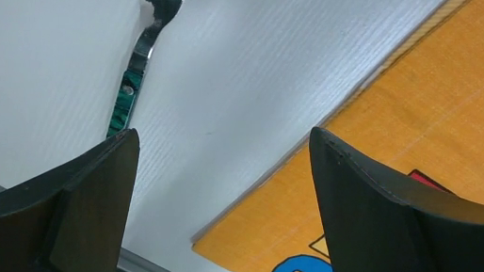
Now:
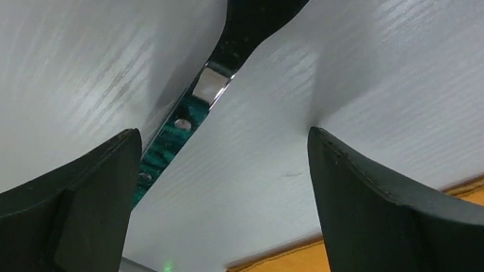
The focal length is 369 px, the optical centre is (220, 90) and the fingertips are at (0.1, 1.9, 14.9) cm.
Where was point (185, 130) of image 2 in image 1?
[131, 94]
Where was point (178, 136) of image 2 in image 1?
[127, 100]
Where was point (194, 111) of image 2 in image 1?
[133, 78]
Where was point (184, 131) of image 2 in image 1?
[130, 95]
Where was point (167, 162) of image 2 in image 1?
[123, 123]
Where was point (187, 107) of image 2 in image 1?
[129, 77]
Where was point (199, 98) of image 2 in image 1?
[135, 68]
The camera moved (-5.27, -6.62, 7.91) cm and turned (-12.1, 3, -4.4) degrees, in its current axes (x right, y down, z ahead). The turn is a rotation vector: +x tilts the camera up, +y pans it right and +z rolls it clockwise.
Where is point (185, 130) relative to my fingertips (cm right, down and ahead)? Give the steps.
Same point in image 1: (131, 94)
Lens distortion: small
Corrected for the turn = (131, 94) rotated by (12.1, -3, 4.4) degrees = (111, 7)
Parallax in y = 7 - 130 = -123 px
Pixels from centre = 7 - 90 = -83 px
Depth = (focal length * move down - pixels from centre * move ahead) / parallax = (369 * (-6.62) - (-83) * 7.91) / (-123) = (-2442.78 - (-656.53)) / (-123) = -1786.25 / (-123) = 14.5 cm
Right of the camera = (x - centre x) * depth / focal length = (185 - 220) * 14.5 / 369 = -1.4 cm
Down from the camera = (y - centre y) * depth / focal length = (130 - 90) * 14.5 / 369 = 1.6 cm
Offset = (right, down, depth) - fingertips = (-1.4, 1.6, 14.5) - (0.1, 1.9, 14.9) = (-1.5, -0.3, -0.4) cm
If I closed now, would that point be between the fingertips? yes
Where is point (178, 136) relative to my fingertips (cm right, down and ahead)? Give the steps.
Same point in image 1: (127, 100)
Lens distortion: small
Corrected for the turn = (127, 100) rotated by (12.1, -3, 4.4) degrees = (107, 13)
Parallax in y = 13 - 136 = -123 px
Pixels from centre = 13 - 90 = -77 px
Depth = (focal length * move down - pixels from centre * move ahead) / parallax = (369 * (-6.62) - (-77) * 7.91) / (-123) = (-2442.78 - (-609.07)) / (-123) = -1833.71 / (-123) = 14.9 cm
Right of the camera = (x - centre x) * depth / focal length = (178 - 220) * 14.9 / 369 = -1.7 cm
Down from the camera = (y - centre y) * depth / focal length = (136 - 90) * 14.9 / 369 = 1.9 cm
Offset = (right, down, depth) - fingertips = (-1.7, 1.9, 14.9) - (0.1, 1.9, 14.9) = (-1.8, 0.0, 0.0) cm
If I closed now, would that point be between the fingertips? yes
